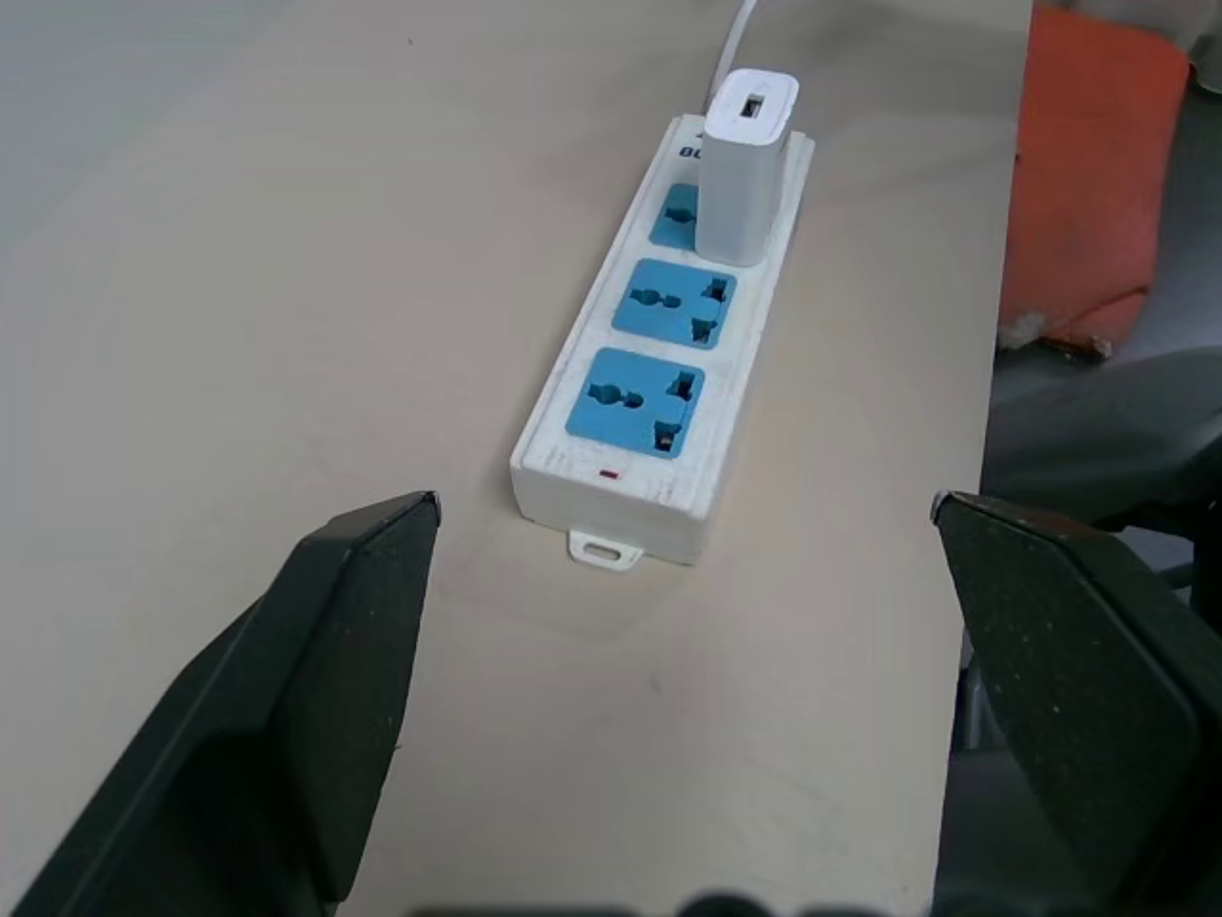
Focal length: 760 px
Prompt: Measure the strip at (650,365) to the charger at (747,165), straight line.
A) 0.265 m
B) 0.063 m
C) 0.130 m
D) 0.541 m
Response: B

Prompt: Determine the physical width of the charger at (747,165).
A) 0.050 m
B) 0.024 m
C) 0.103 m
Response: B

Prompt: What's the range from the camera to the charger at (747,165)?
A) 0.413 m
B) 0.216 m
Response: B

